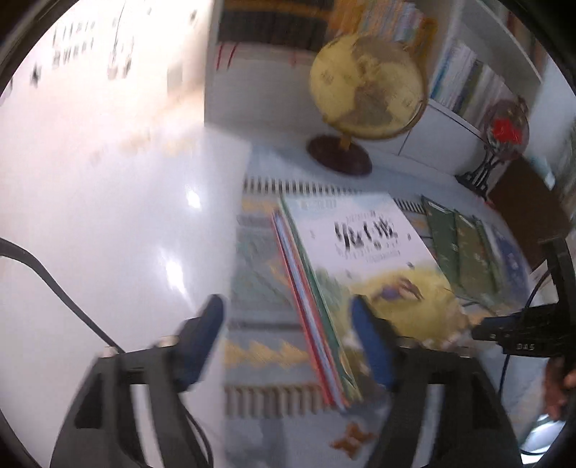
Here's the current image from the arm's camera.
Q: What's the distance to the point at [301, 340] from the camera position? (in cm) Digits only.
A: 19.3
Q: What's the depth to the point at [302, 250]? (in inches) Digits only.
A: 8.4
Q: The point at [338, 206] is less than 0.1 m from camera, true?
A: no
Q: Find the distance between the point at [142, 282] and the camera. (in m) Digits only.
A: 0.195
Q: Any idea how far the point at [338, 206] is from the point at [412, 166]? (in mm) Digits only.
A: 383
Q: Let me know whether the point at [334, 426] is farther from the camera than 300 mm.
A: no
